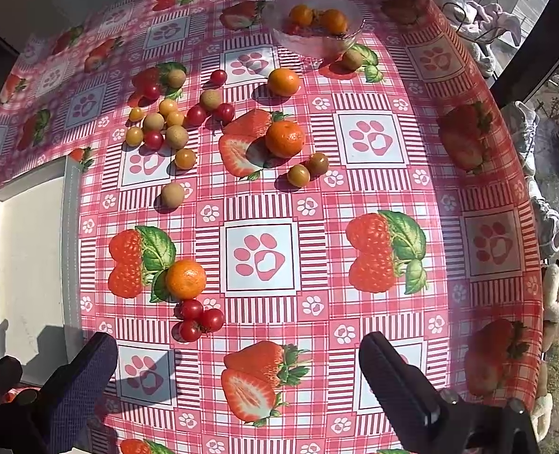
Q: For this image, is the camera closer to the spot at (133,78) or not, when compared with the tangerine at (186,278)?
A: No
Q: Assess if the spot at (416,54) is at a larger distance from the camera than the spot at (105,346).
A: Yes
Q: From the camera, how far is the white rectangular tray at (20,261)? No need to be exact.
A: 29 centimetres
